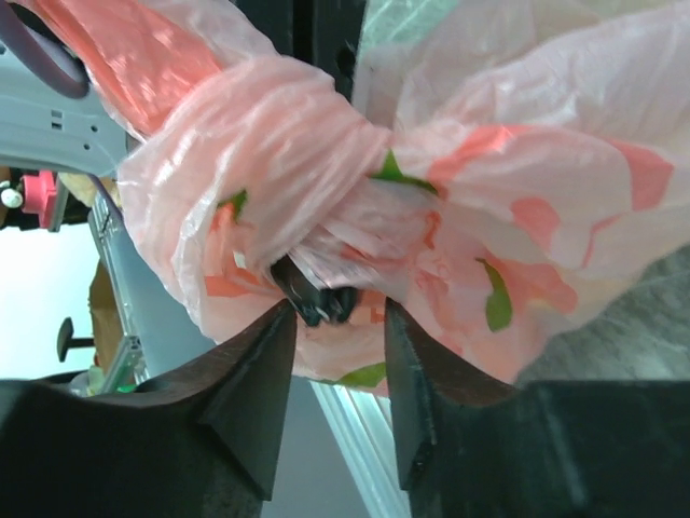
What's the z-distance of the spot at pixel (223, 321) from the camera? 0.139 metres
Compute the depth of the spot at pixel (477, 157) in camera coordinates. 0.111 metres
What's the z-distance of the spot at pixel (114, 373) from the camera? 0.842 metres
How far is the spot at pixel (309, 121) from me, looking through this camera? 0.119 metres
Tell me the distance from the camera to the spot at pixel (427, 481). 0.063 metres
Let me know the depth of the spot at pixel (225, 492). 0.074 metres
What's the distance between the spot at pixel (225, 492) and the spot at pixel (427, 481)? 0.036 metres
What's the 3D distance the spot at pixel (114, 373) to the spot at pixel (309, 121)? 0.902 metres
